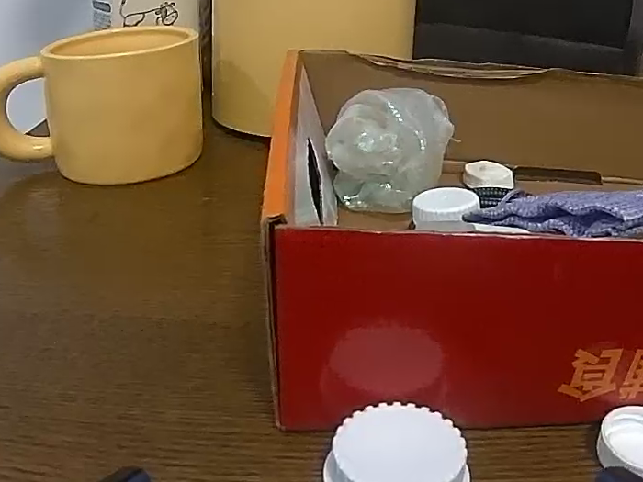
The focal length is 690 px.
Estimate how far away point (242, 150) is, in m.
0.420
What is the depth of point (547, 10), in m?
0.515
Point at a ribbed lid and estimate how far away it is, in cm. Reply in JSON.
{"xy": [396, 481], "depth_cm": 17.4}
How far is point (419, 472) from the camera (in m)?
0.177
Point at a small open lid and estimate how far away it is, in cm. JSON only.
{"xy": [641, 446], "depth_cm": 19.7}
